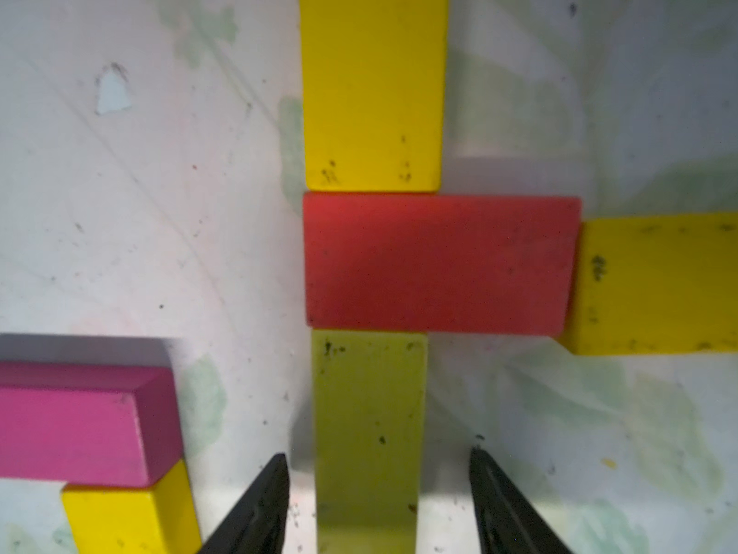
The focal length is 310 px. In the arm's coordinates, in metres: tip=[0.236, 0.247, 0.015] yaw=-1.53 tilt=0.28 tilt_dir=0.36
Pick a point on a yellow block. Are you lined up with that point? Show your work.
Yellow block: at (368, 421)
Spot straight below the gripper: (370, 461)
Gap right in the image ≈ 0.001 m
Gap up in the image ≈ 0.020 m
Image right, in the arm's axes = (cos(yaw), sin(yaw)) = (cos(-1.53), sin(-1.53)) = (0.041, -0.999)
Image up, in the arm's axes = (-sin(yaw), cos(yaw)) = (0.999, 0.041)
Move = gap right × image right + gap up × image up = 0.001 × (0.041, -0.999) + 0.020 × (0.999, 0.041) = (0.020, 0.000) m
Target = tip + move = (0.236, 0.247) + (0.020, 0.000) = (0.256, 0.247) m
Length of the move = √(0.020² + 0.000²) = 0.02000 m
Lined up (within 0.02 m)? 0.02000 ≥ 0.02, so no
